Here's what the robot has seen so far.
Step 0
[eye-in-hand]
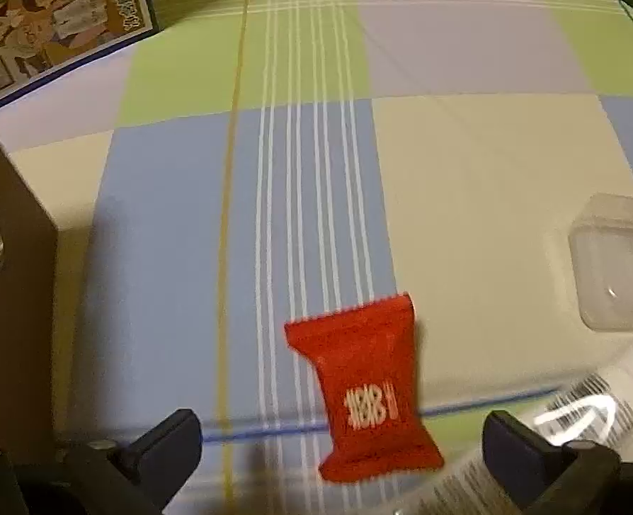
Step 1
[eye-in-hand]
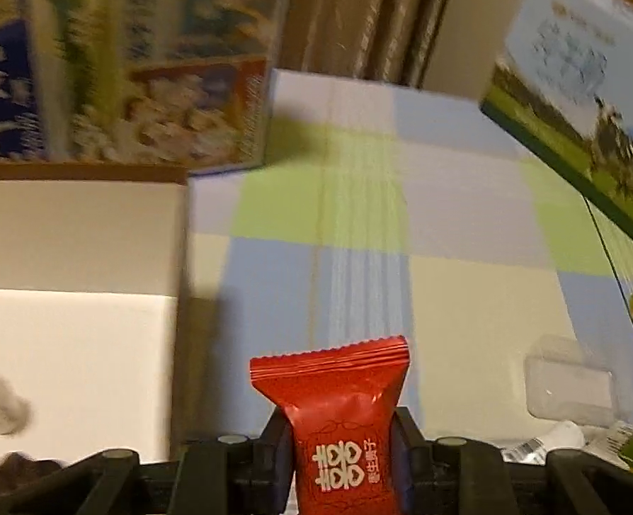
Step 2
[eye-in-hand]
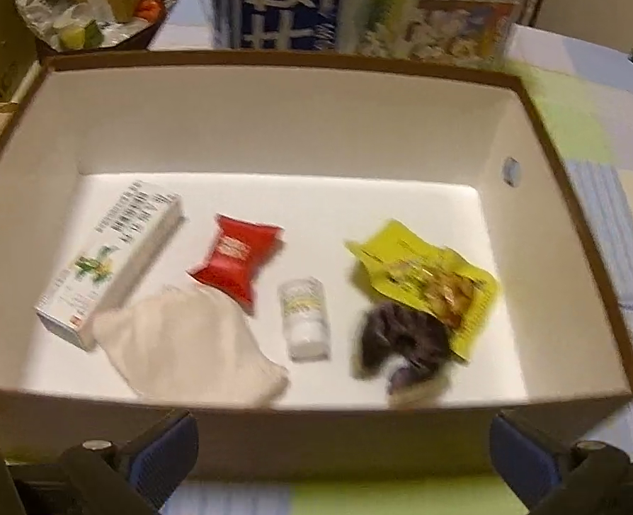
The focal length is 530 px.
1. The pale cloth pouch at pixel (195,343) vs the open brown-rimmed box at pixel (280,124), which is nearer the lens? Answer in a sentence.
The pale cloth pouch is closer to the camera.
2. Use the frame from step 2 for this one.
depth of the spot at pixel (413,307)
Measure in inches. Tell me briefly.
Looks like 12.9 inches.
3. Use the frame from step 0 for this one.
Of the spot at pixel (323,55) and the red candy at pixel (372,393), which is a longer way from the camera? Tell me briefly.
The spot at pixel (323,55), I'd say.
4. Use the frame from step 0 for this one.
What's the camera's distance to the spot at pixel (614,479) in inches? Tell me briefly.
Roughly 3.0 inches from the viewpoint.
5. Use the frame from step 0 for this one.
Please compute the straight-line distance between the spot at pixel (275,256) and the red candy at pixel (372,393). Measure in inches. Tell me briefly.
Roughly 3.3 inches.
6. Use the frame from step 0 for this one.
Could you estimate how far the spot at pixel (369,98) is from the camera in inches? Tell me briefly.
Looks like 11.1 inches.
